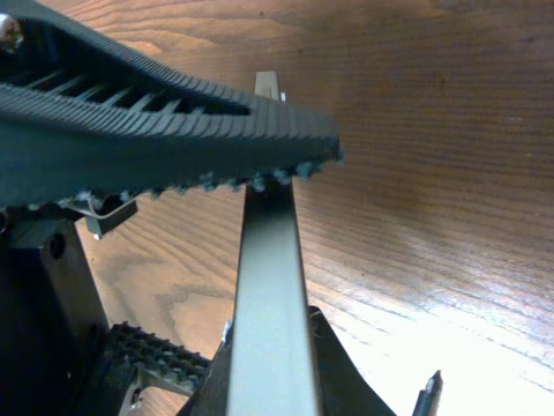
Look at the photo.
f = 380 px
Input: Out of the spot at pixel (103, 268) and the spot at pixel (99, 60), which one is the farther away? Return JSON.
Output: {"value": "spot at pixel (103, 268)"}
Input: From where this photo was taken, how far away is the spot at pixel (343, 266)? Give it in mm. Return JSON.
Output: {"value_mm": 212}
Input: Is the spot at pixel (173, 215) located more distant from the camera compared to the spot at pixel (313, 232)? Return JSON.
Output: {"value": true}
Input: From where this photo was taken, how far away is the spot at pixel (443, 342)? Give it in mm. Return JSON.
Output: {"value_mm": 177}
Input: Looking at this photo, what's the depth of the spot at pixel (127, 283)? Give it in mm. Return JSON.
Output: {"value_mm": 341}
